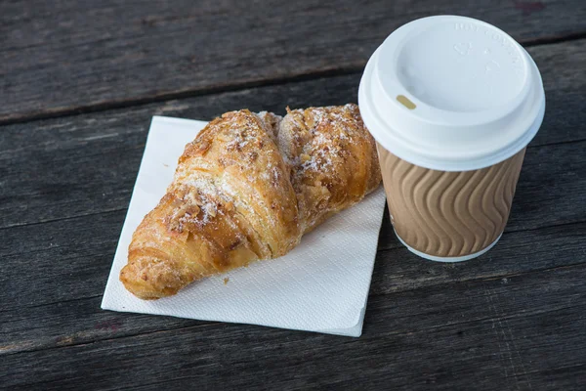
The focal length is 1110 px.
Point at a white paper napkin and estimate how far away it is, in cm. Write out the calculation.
Location: (262, 284)
Edge pixels: (127, 216), (367, 294)
Size in pixels = sqrt((367 - 127)^2 + (294 - 216)^2) = 252 px
Actual size: about 13.3 cm
Depth = focal length * actual size / size in pixels = 1110 * 13.3 / 252 = 58.6 cm
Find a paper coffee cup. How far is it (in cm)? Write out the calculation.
Location: (450, 131)
Edge pixels: (448, 260), (452, 16)
Size in pixels = sqrt((452 - 448)^2 + (260 - 16)^2) = 244 px
Actual size: about 11.5 cm
Depth = focal length * actual size / size in pixels = 1110 * 11.5 / 244 = 52.3 cm
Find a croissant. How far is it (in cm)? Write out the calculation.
Location: (251, 195)
Edge pixels: (120, 273), (362, 126)
Size in pixels = sqrt((362 - 120)^2 + (273 - 126)^2) = 283 px
Actual size: about 14.6 cm
Depth = focal length * actual size / size in pixels = 1110 * 14.6 / 283 = 57.3 cm
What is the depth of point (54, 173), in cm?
65.4
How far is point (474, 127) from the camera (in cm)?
50.0
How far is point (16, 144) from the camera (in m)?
0.671
